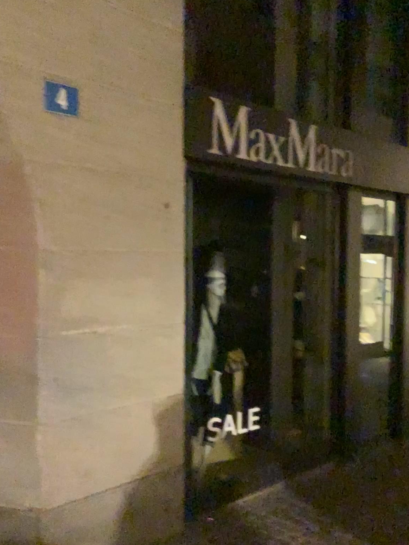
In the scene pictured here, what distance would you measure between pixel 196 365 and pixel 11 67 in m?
2.83

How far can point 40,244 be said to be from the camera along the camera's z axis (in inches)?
112

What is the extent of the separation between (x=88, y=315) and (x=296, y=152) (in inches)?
87.6

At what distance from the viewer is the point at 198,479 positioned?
4131mm

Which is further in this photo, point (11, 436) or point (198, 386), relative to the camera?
point (198, 386)

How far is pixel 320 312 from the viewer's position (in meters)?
4.97

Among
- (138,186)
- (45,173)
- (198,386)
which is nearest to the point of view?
(45,173)

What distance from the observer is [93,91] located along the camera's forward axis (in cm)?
304

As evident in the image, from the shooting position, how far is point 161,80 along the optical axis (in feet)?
11.1

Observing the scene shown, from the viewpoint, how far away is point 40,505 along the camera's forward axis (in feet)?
9.55

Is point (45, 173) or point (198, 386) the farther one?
point (198, 386)

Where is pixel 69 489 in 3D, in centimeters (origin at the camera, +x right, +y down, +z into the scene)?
(-72, 115, 300)

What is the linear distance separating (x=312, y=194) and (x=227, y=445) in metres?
2.23

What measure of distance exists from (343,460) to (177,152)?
314 centimetres

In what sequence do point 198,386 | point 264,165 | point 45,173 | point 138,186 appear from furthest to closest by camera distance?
point 198,386 > point 264,165 > point 138,186 > point 45,173

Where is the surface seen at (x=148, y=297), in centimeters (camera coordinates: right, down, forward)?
(-33, 15, 336)

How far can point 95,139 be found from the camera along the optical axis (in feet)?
10.0

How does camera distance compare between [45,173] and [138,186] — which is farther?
[138,186]

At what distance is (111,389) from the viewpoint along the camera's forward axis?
10.4 ft

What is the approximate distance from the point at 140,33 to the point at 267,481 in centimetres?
331

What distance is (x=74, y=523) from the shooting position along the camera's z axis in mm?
3025

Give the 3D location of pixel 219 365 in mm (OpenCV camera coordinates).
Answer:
(134, 816, 4927)

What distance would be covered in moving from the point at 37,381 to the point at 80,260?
661 millimetres
